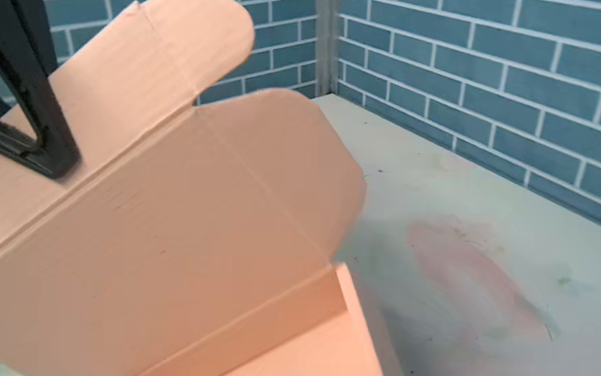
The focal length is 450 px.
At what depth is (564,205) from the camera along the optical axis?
61.2 centimetres

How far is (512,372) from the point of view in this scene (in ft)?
1.25

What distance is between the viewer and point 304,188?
0.652ft

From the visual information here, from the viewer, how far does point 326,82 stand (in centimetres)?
94.0

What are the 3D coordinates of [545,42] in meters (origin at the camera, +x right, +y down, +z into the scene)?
(0.302, -0.170, 0.567)

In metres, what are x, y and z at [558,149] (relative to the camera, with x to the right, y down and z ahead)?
(0.330, -0.048, 0.597)

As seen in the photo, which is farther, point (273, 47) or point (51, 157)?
point (273, 47)

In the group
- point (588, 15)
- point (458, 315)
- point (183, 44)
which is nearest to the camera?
point (183, 44)

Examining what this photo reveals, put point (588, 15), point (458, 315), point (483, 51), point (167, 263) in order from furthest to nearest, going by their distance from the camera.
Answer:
point (483, 51) > point (588, 15) > point (458, 315) > point (167, 263)

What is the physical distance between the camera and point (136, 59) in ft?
0.55

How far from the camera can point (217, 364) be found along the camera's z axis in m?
0.26

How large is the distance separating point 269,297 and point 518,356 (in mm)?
268

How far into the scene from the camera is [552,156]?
606 millimetres

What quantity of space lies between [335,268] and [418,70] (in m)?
0.61

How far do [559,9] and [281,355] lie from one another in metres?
0.51

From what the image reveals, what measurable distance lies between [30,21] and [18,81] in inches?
0.99

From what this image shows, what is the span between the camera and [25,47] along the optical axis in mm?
166

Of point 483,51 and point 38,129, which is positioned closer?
point 38,129

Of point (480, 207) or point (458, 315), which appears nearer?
point (458, 315)

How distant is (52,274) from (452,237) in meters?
0.43

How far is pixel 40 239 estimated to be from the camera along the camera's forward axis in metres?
0.20

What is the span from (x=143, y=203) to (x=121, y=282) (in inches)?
1.77

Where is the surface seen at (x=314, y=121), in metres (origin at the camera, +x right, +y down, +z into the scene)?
(0.006, -0.026, 0.190)
